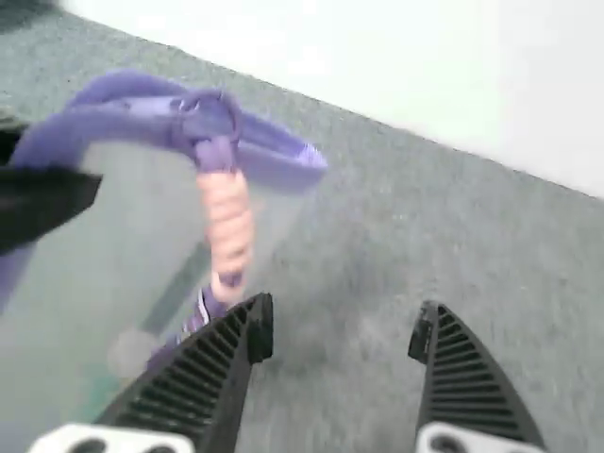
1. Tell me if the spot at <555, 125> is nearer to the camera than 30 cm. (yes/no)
no
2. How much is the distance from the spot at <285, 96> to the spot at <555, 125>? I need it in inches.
Roughly 12.1 in in a straight line.
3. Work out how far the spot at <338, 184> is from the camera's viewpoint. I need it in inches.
17.2 in from the camera.
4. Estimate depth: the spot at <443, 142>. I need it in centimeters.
51.0 cm.
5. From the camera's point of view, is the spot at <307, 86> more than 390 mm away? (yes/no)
yes
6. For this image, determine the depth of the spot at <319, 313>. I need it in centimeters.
Estimated at 34.2 cm.
